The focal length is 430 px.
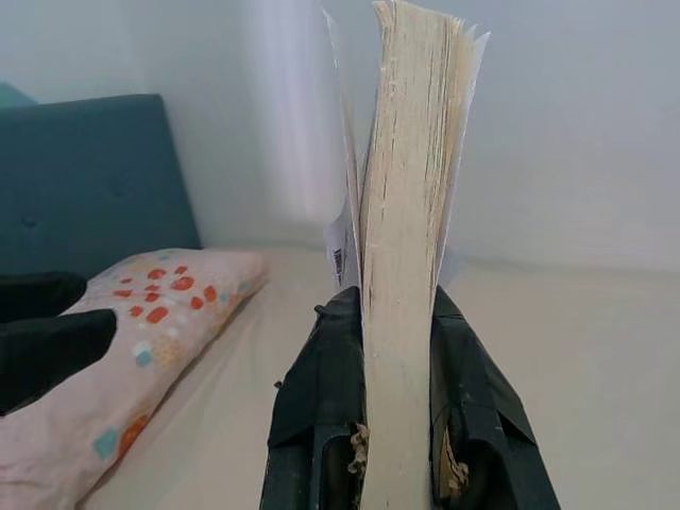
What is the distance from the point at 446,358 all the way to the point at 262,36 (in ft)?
3.319

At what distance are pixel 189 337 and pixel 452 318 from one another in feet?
2.284

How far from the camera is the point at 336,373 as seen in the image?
0.068m

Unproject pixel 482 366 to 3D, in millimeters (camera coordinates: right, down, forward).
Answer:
(24, 19, 71)

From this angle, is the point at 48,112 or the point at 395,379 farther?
the point at 48,112

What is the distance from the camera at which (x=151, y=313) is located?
695mm

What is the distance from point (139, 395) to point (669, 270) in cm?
95.0

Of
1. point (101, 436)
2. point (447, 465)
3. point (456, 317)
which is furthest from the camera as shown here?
point (101, 436)

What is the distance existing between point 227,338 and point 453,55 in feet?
2.552

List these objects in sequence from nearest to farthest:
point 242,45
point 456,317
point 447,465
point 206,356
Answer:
point 447,465 < point 456,317 < point 206,356 < point 242,45

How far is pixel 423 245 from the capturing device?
9.0 centimetres

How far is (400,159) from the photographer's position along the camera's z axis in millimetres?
96

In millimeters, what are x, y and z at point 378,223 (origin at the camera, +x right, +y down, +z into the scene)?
(9, -5, 92)

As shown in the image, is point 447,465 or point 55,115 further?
point 55,115

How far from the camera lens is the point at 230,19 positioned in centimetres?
95.4

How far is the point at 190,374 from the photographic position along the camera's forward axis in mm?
727

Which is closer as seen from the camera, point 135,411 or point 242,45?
point 135,411

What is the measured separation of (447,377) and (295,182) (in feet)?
3.339

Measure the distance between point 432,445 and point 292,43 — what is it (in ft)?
3.217

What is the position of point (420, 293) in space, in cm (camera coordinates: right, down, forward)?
(1.6, 0.9, 8.5)

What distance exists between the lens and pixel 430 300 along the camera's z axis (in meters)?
0.085

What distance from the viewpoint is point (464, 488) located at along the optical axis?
0.062 meters

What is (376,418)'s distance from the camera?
7.3 cm
